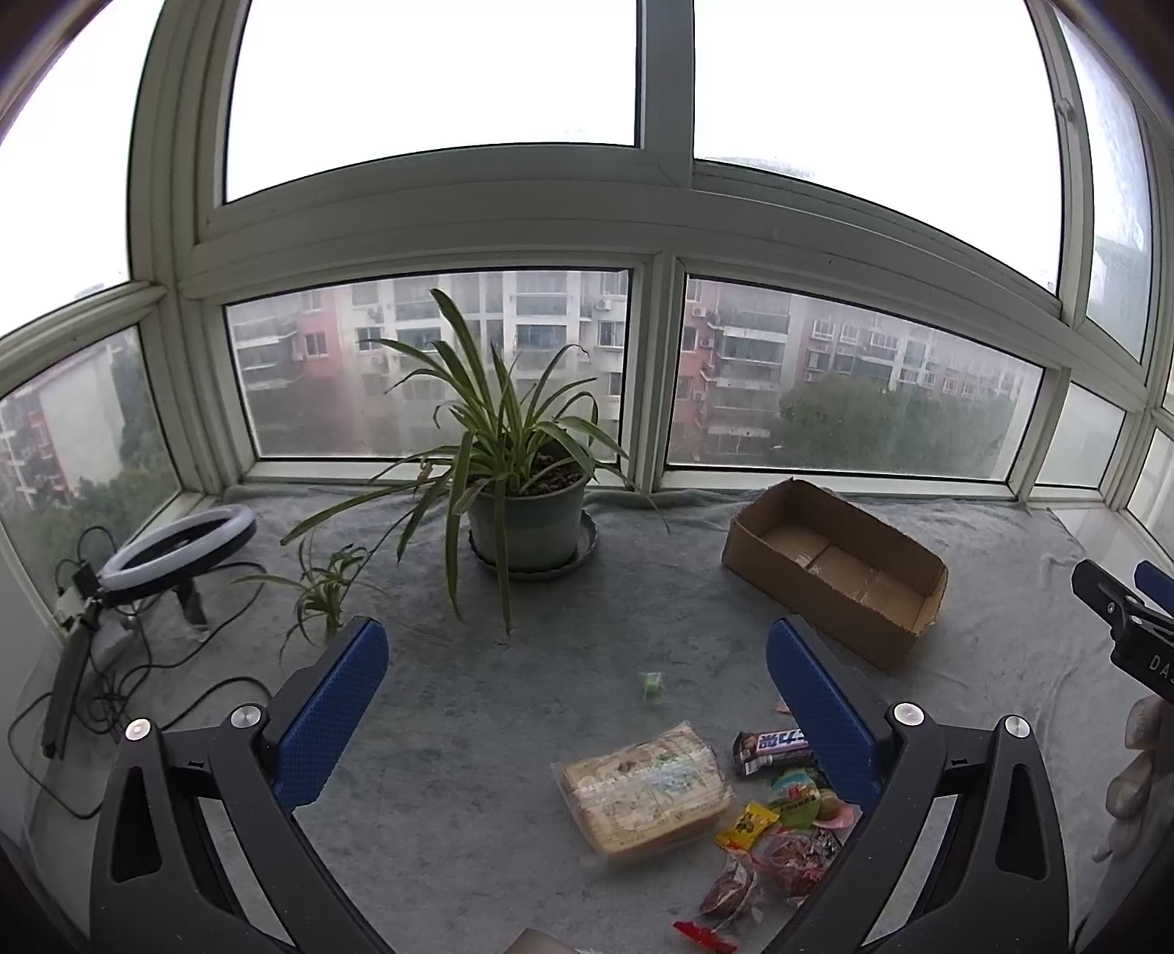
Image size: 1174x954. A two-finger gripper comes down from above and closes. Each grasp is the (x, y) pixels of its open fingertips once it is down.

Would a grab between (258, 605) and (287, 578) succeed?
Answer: No

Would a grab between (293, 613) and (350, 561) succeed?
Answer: Yes

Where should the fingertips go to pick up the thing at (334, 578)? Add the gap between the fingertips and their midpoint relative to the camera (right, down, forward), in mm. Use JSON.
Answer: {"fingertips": [[295, 620], [362, 572]], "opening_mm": 90, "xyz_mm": [-245, 106, 387]}

